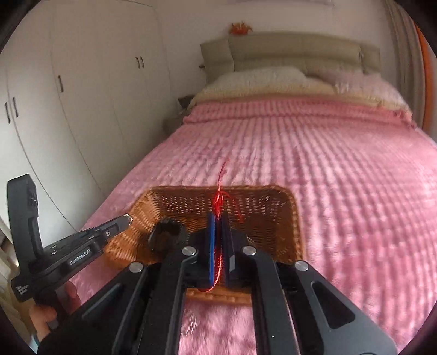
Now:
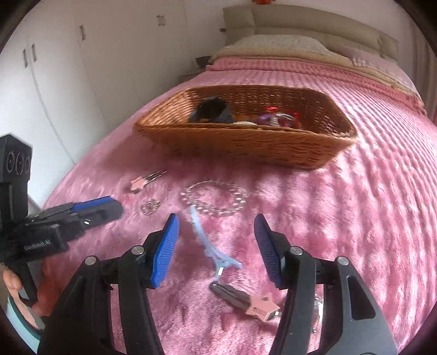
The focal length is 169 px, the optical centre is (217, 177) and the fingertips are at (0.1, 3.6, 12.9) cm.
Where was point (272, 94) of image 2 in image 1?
[234, 198]
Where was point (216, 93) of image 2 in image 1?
[177, 195]
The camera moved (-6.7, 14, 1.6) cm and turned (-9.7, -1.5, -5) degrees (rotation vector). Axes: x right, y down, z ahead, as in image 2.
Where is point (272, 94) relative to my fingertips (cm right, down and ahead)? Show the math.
In image 1: (234, 198)
Lens distortion: too large to triangulate
Depth by eye: about 26.8 cm
Right of the camera: about 10.0 cm
Down from the camera: about -15.2 cm
From the fingertips = (right, down, depth) - fingertips = (10.0, -15.2, 26.8) - (0.1, 3.6, 12.9) = (9.9, -18.8, 13.9) cm
Between the fingers? no
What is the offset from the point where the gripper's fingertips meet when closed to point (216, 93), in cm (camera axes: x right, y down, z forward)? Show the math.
In image 1: (177, 195)
Lens distortion: too large to triangulate
Depth by eye: about 30.1 cm
Right of the camera: about -0.2 cm
Down from the camera: about -16.4 cm
From the fingertips = (right, down, depth) - fingertips = (-0.2, -16.4, 30.1) - (0.1, 3.6, 12.9) = (-0.3, -20.0, 17.2) cm
Between the fingers? no
